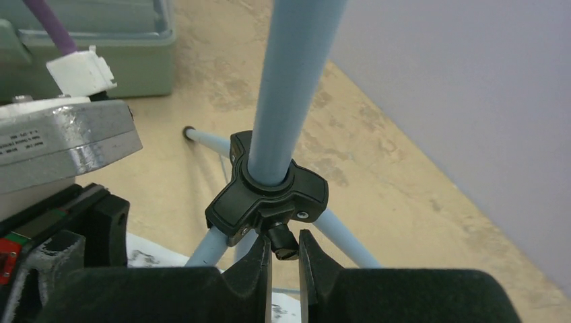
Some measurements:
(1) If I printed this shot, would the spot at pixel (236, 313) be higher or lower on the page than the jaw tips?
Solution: lower
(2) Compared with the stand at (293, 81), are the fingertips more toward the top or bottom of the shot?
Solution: bottom
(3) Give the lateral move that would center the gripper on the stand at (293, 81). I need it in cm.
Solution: 0.3 centimeters right
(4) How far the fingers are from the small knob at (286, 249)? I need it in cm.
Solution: 1.8 centimeters
